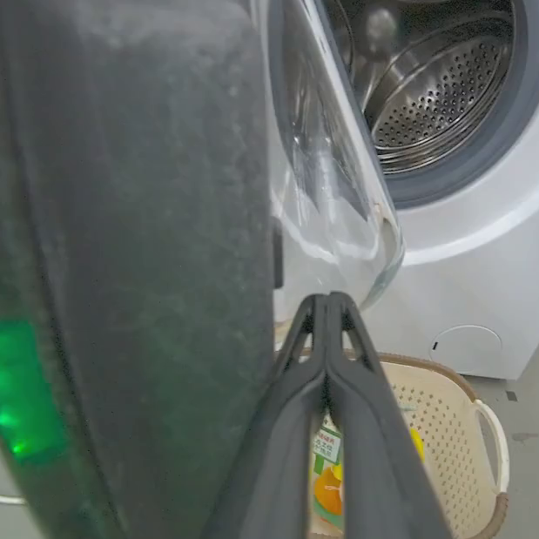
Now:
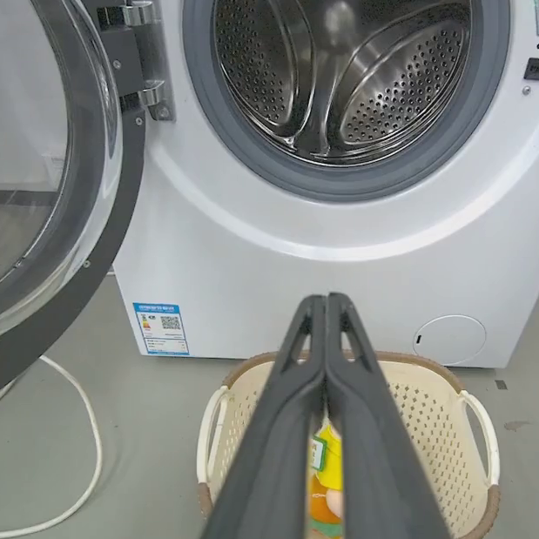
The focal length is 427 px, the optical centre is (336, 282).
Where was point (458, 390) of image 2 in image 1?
[472, 399]
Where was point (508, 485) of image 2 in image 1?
[515, 493]
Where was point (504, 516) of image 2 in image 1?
[507, 524]
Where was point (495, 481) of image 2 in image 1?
[503, 488]
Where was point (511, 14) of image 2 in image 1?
out of view
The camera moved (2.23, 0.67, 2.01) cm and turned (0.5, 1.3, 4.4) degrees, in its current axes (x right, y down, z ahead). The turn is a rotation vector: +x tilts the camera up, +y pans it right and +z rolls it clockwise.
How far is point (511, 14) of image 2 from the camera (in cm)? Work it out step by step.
In image 1: out of view, so can't triangulate
Depth ≈ 42.4 cm
